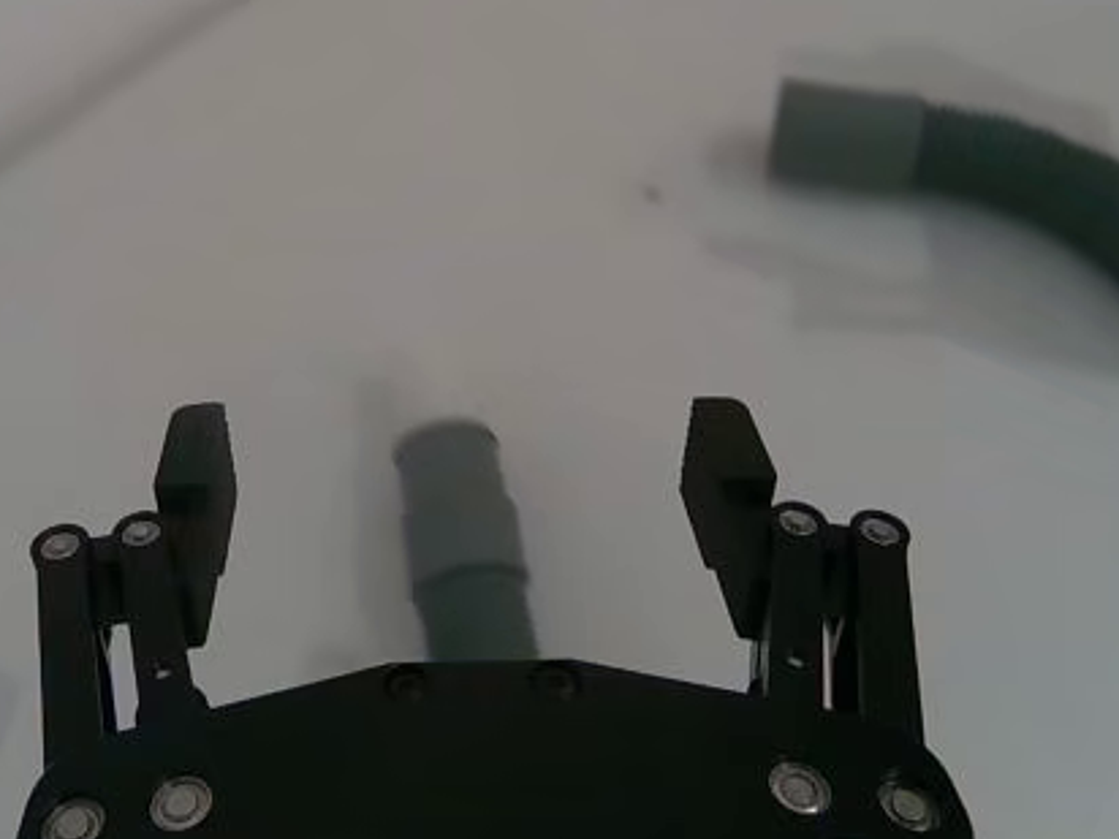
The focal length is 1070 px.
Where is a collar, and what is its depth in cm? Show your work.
Position in the image: (460, 519)
Edges: (406, 548), (519, 534)
Apparent size = √((519 - 406)² + (548 - 534)²) = 114 px
True size ≈ 2.8 cm
Depth = focal length × true size / apparent size = 1070 × 2.8 / 114 = 26.3 cm
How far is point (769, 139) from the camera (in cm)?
31.5
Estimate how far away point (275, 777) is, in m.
0.10
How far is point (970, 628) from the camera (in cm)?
24.0
